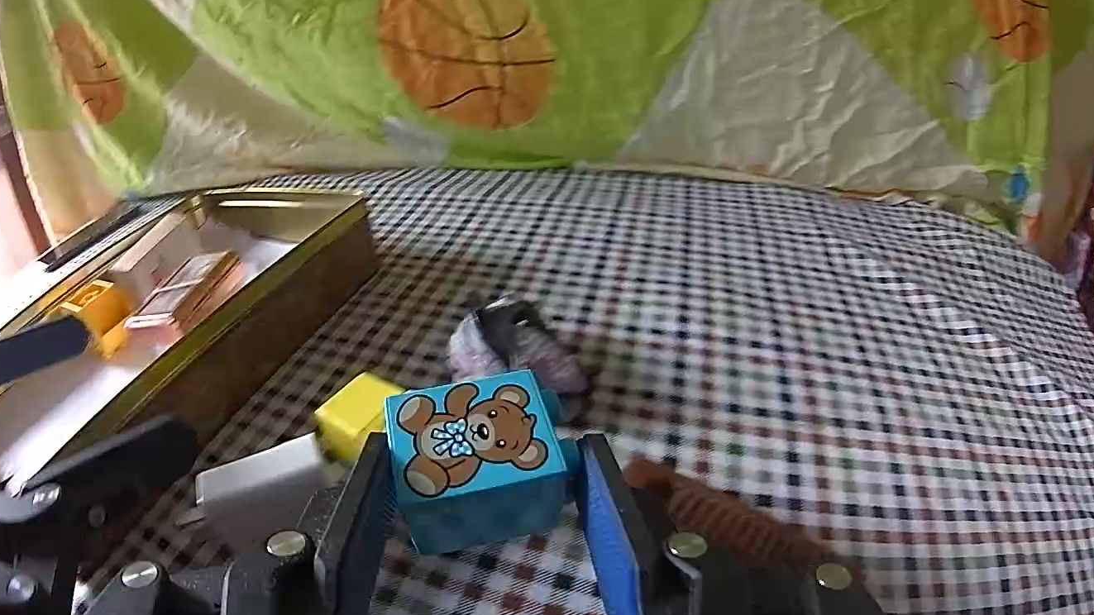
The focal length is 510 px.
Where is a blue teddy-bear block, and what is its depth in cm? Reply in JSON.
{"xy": [479, 464], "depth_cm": 10.7}
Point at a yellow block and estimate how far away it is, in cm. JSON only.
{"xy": [355, 412], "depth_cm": 19.0}
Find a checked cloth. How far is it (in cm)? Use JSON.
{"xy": [897, 382], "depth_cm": 20.0}
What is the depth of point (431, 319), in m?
0.29
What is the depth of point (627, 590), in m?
0.07
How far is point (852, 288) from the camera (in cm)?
27.2
